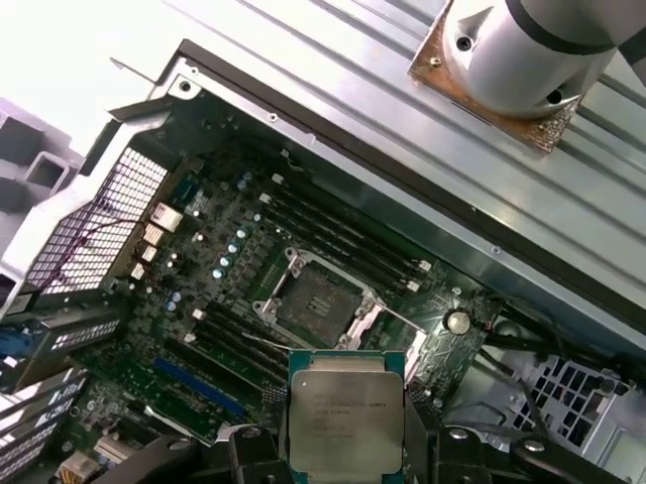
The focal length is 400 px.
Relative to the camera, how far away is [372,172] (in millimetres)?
211

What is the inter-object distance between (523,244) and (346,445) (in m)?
0.14

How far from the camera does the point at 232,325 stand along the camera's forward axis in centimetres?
35.4

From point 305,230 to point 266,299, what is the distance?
0.07 m

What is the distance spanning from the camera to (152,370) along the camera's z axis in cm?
33.3

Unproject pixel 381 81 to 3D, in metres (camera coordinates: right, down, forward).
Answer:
(0.058, -0.161, 0.389)

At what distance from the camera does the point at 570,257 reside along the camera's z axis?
0.38 meters

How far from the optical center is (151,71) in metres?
0.21

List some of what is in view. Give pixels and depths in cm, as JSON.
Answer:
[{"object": "cpu", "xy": [345, 418], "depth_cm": 15.0}, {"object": "square metal-framed socket", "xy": [314, 306], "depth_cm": 35.6}]

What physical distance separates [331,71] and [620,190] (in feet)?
0.99

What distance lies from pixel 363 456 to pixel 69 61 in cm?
43.9

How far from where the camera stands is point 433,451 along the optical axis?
0.11m

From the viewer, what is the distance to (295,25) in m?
0.39

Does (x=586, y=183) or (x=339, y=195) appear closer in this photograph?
(x=339, y=195)

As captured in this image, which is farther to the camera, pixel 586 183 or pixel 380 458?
pixel 586 183

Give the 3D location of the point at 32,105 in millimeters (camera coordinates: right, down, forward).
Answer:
(-280, -137, 384)

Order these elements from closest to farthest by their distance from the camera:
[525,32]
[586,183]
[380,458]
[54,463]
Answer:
[380,458], [525,32], [54,463], [586,183]

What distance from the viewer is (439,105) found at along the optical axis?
388mm
